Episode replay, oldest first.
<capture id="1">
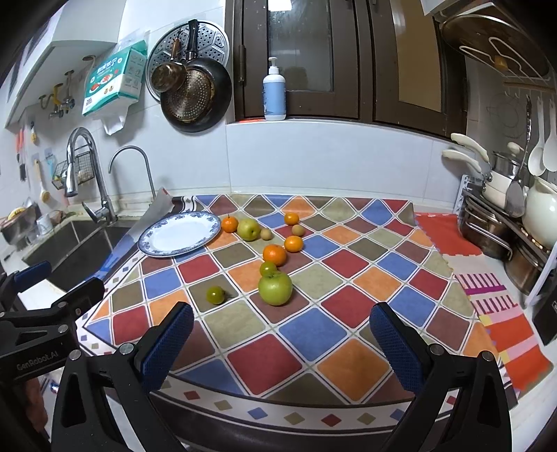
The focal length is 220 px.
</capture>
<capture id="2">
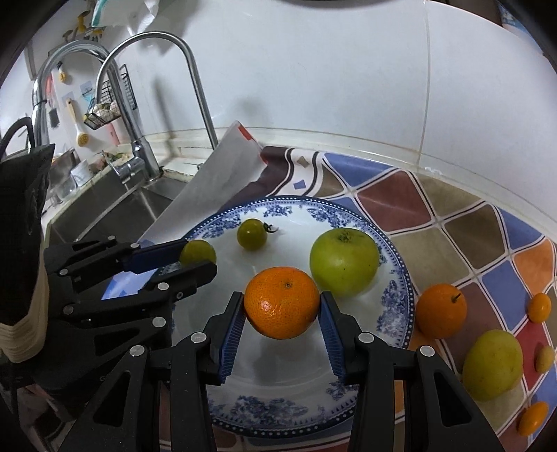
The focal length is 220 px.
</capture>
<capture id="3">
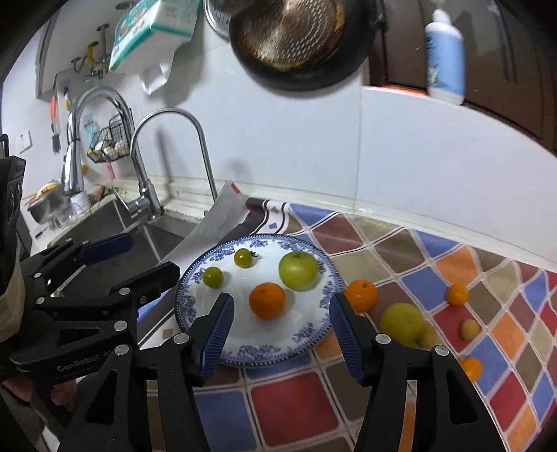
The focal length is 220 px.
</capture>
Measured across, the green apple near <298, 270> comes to 5.0 centimetres.
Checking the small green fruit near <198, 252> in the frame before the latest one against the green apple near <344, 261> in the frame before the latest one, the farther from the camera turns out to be the small green fruit.
